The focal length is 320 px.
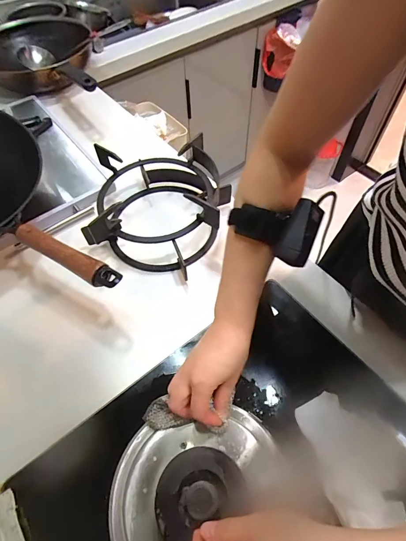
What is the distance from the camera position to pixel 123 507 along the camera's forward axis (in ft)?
1.140

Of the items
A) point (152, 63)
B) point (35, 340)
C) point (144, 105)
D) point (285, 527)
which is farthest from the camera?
point (152, 63)

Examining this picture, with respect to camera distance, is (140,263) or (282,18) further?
(282,18)

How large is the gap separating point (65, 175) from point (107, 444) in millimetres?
618

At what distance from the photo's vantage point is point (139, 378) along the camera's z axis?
1.402 ft

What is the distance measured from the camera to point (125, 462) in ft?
1.215

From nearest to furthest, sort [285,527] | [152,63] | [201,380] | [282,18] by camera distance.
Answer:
[285,527]
[201,380]
[152,63]
[282,18]

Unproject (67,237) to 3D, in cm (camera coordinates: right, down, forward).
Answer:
(-25.3, -6.1, 59.6)

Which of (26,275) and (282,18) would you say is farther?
(282,18)

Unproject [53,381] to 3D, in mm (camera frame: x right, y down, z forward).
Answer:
(-202, 150, 432)

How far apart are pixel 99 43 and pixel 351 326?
41.43 inches

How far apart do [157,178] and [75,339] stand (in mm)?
337

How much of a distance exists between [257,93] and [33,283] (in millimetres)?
1291

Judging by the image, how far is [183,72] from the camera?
1.164 m

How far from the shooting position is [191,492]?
1.088ft

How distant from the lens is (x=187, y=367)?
36.9 centimetres

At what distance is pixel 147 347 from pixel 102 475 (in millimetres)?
167

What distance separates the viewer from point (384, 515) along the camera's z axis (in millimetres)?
334

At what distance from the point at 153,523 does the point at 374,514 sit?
234mm

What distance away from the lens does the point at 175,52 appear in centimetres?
110.3

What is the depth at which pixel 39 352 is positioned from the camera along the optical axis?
0.452 meters

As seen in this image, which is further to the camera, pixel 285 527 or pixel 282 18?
pixel 282 18

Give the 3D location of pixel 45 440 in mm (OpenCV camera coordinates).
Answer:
(-194, 209, 393)
